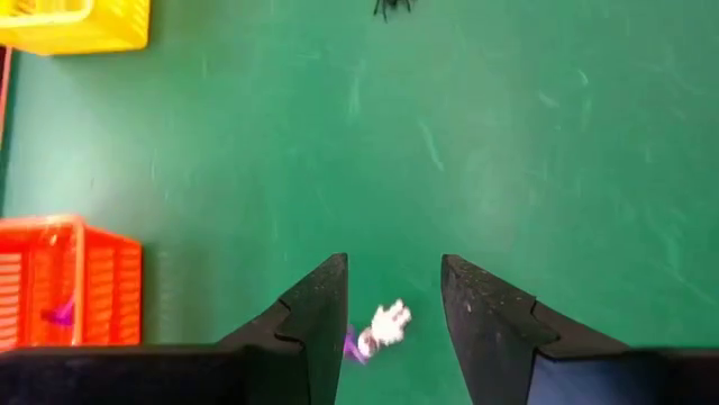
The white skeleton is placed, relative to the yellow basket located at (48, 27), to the right in this shot.
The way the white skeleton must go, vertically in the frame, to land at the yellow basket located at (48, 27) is up.
